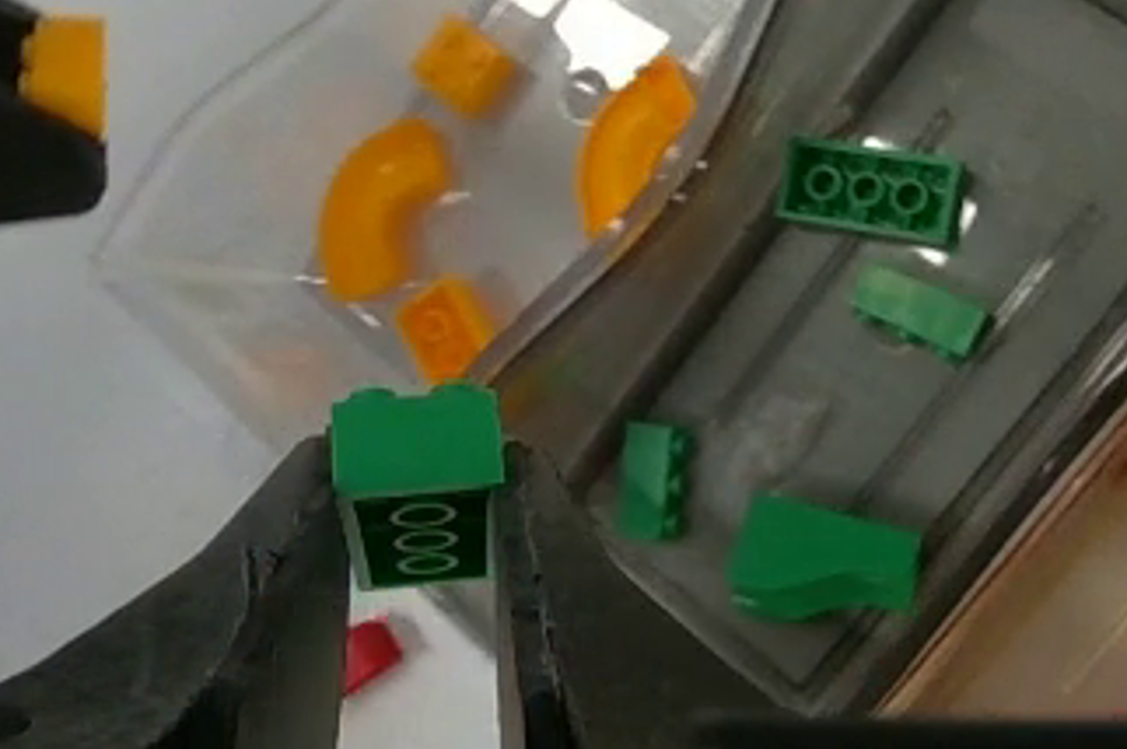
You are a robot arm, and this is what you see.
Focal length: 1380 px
[request] Suppose the picture is reflected across a vertical line. Would the green lego at <418, 463> then sit to the left or right of the small green plastic brick at <859, 190>?
[reply] right
[request] Suppose the small green plastic brick at <859, 190> is dragged straight away from the green lego at <418, 463>. Which way does it move in the camera's view, right or left?
[reply] right
